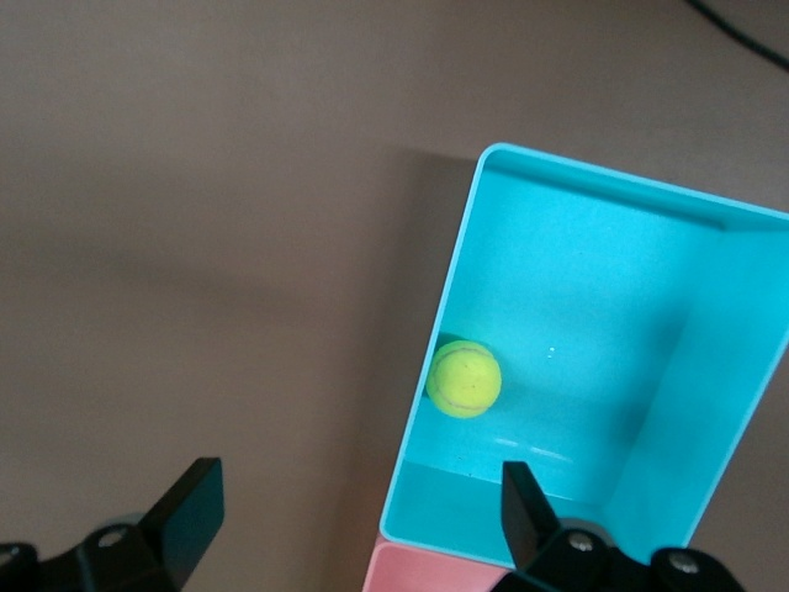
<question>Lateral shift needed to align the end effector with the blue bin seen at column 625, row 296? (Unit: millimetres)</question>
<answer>right by 213 mm</answer>
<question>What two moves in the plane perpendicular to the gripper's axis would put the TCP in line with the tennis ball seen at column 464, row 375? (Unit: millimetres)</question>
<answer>right by 66 mm / down by 27 mm</answer>
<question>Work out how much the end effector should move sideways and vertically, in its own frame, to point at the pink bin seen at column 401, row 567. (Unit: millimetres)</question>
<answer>right by 18 mm / down by 265 mm</answer>
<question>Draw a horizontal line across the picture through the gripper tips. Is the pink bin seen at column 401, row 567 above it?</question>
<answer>no</answer>
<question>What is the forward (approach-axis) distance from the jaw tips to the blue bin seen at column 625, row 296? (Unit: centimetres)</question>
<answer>about 26 cm</answer>
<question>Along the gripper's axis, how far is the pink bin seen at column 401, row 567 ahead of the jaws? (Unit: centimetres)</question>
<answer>about 31 cm</answer>
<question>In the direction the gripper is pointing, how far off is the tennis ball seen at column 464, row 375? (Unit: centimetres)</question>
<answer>about 21 cm</answer>
